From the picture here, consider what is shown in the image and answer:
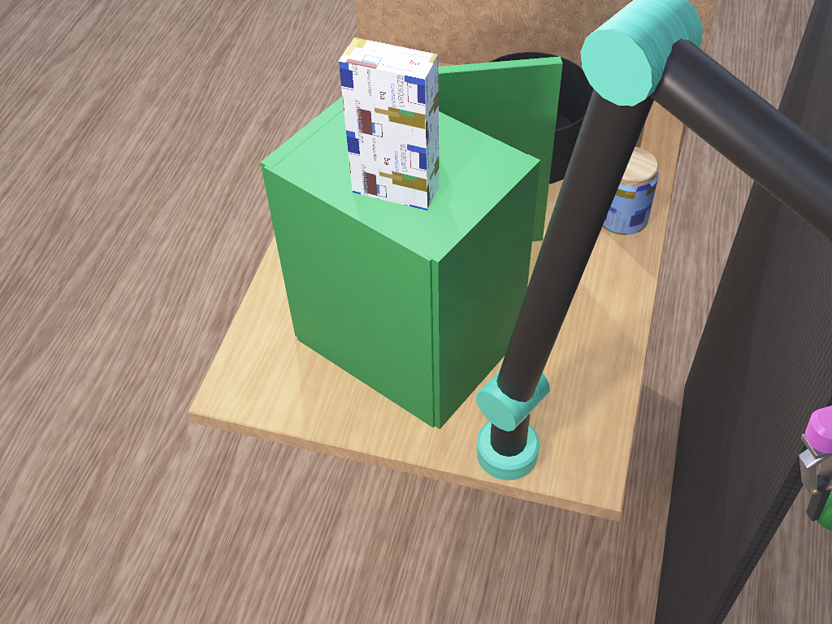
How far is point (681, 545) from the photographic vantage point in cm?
183.2

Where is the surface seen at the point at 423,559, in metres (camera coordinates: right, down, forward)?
(0.017, 0.530, 2.111)

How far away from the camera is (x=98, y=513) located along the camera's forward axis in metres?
2.20

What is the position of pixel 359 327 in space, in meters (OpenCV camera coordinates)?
(-0.072, 0.020, 1.259)

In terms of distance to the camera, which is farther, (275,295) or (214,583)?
(214,583)

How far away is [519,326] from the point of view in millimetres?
1030

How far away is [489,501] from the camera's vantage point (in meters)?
2.19

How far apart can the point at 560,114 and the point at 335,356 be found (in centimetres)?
63.1

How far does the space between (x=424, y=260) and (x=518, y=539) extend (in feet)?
4.03

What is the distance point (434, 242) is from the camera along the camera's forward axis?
41.98 inches

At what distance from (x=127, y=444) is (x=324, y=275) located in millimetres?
1268

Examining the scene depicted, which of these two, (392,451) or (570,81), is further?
(570,81)

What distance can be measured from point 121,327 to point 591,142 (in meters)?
1.97

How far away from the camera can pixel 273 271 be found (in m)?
1.49

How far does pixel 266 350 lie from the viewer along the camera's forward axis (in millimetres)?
1400

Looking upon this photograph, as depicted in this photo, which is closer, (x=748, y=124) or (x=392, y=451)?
(x=748, y=124)

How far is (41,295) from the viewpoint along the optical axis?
2.60 meters
